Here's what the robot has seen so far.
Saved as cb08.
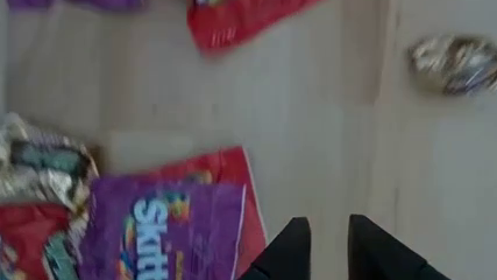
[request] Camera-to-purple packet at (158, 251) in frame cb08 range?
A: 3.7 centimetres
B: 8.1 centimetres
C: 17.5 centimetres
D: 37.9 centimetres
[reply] C
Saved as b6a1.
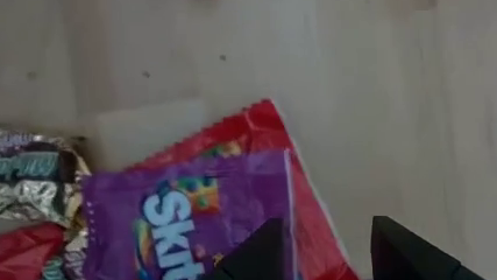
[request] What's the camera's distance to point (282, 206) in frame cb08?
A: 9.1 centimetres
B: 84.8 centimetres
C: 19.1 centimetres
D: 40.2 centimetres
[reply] C
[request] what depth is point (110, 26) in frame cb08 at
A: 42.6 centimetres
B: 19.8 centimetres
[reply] B
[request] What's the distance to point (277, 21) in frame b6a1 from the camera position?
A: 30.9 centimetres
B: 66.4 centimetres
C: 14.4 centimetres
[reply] C
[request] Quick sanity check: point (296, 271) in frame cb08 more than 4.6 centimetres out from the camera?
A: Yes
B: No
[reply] A
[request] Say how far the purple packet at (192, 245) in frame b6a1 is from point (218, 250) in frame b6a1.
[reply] 0.9 centimetres
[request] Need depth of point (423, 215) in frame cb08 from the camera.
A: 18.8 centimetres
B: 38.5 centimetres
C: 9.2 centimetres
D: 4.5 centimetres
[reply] A
